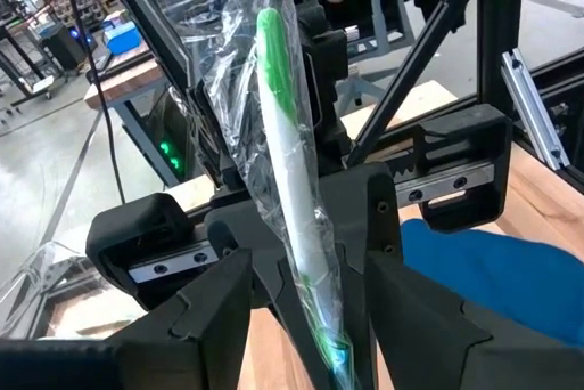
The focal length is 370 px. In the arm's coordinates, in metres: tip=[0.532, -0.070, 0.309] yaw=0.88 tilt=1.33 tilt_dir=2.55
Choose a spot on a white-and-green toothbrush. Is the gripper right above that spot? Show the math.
White-and-green toothbrush: at (293, 171)
Going straight down, the gripper lands at: (312, 272)
Gap right in the picture: about 0.005 m (as if seen from straight overhead; perspective puts the point's pixel left of the landing spot)
Gap up in the picture: about 0.004 m
Picture right, in the arm's axes = (cos(yaw), sin(yaw)) = (cos(0.88), sin(0.88)) = (0.637, 0.771)
Picture up, in the arm's axes = (-sin(yaw), cos(yaw)) = (-0.771, 0.637)
Move = gap right * picture right + gap up * picture up = 0.005 * (0.637, 0.771) + 0.004 * (-0.771, 0.637) = (0.000, 0.006) m
New position = tip + move = (0.532, -0.070) + (0.000, 0.006) = (0.532, -0.064) m
Distance to move = sqrt(0.000^2 + 0.006^2) = 0.006 m
Lined up (within 0.02 m)? 0.006 < 0.02, so yes
